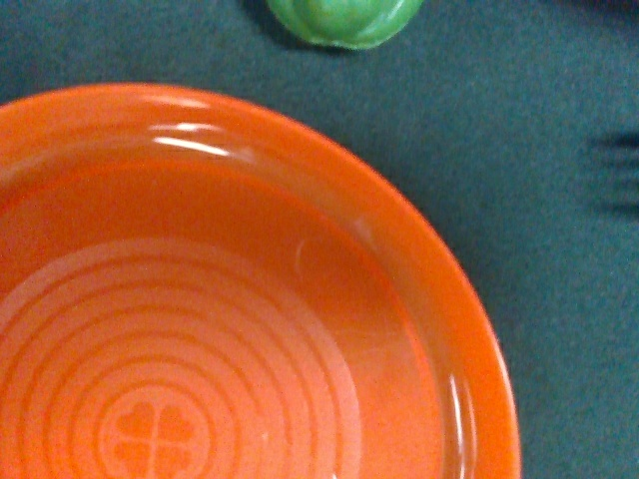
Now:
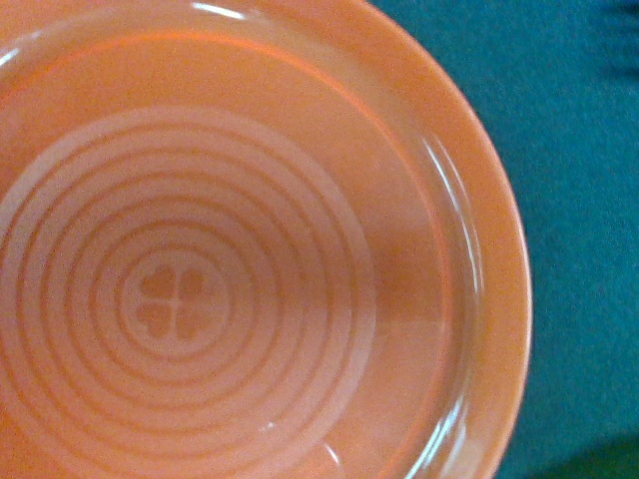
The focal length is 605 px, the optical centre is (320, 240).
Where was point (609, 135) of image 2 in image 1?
[600, 270]
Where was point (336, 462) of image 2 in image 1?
out of view
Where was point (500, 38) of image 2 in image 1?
[487, 171]
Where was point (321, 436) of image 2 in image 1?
out of view
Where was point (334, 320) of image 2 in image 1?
[318, 460]
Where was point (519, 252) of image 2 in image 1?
[506, 407]
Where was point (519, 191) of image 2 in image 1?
[508, 326]
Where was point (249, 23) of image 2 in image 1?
[231, 158]
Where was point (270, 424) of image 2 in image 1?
out of view
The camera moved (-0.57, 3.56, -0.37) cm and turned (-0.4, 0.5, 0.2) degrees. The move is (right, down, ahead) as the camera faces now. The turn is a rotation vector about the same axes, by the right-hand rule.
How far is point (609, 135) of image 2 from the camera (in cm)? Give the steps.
Same point in image 1: (600, 270)
Lens distortion: small
Without the rotation = (600, 270) rotated by (0.4, -0.5, -0.2) degrees = (594, 265)
Parallax in y = 265 − 135 = 130 px
Pixels from centre = 265 − 240 = 25 px
Depth = (focal length × move down − pixels from centre × move ahead) / parallax = (605 × 3.56 − 25 × (-0.37)) / 130 = (2153.8 − (-9.25)) / 130 = 2163.05 / 130 = 16.6 cm
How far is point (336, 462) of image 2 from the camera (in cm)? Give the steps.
Same point in image 1: out of view, so can't triangulate
Depth ≈ 16.7 cm
